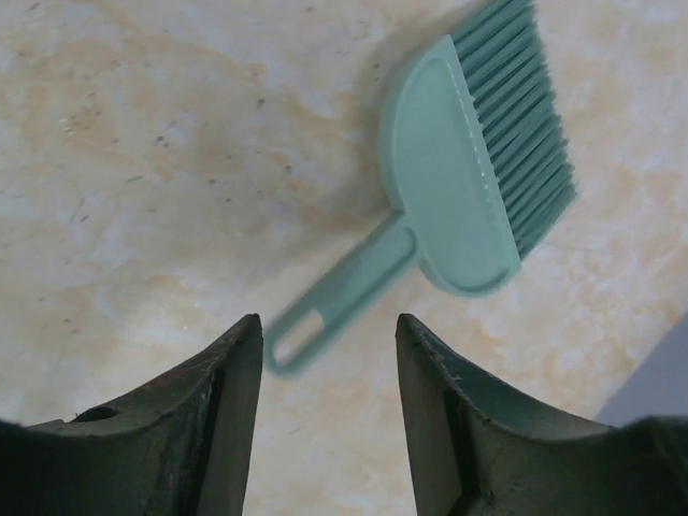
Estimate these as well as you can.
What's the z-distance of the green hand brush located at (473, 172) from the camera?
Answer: Roughly 22.5 cm.
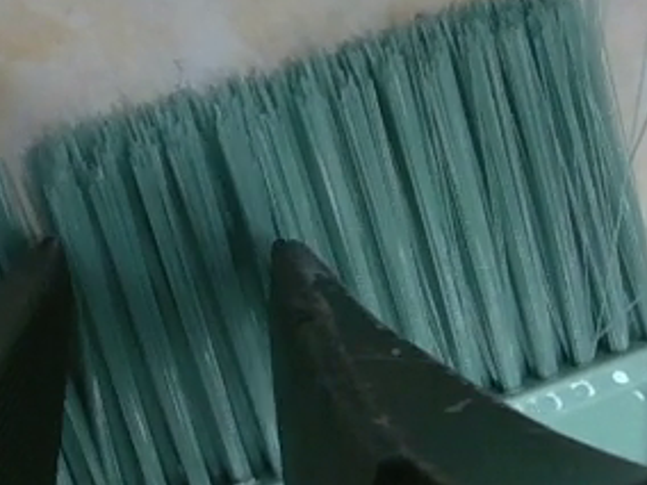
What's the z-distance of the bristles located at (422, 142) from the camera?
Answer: Roughly 16.4 cm.
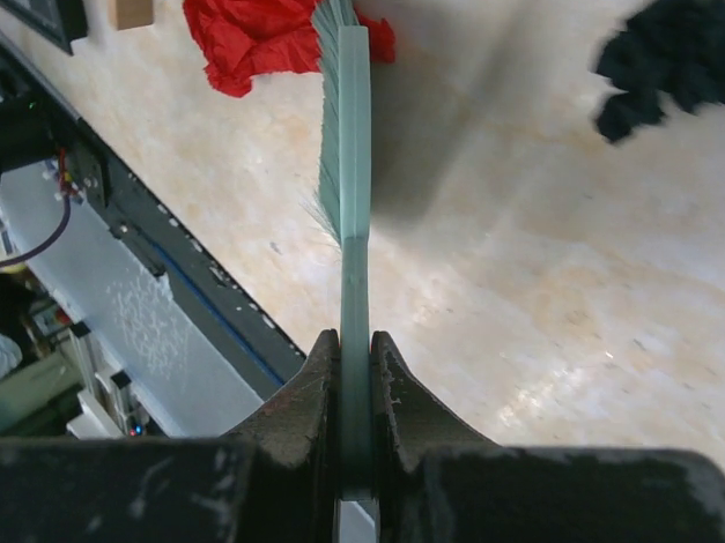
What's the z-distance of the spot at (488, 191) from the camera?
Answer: Roughly 21.2 cm.
